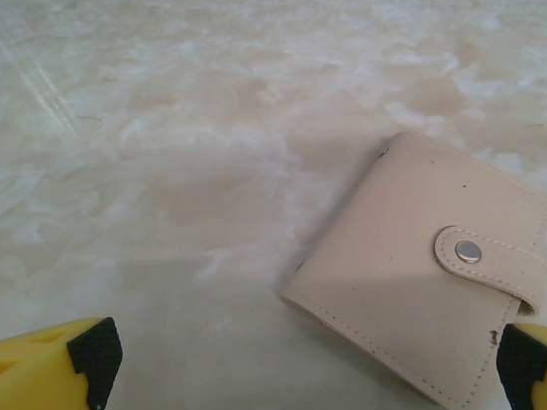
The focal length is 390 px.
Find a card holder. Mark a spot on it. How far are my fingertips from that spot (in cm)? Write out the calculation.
Where the fingertips would meet: at (308, 340), depth: about 9.4 cm
Card holder: at (420, 264), depth: about 15.1 cm
Forward = object depth - fingertip depth = 15.1 - 9.4 = 5.7 cm
Right of the fingertips: about 4.4 cm
Down from the fingertips: about -0.8 cm
Total distance = sqrt(forward^2 + right^2 + down^2) = sqrt(5.7^2 + 4.4^2 + (-0.8)^2) = 7.2 cm
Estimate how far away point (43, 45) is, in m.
0.286
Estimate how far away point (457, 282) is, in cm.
14.7
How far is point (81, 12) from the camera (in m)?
0.313
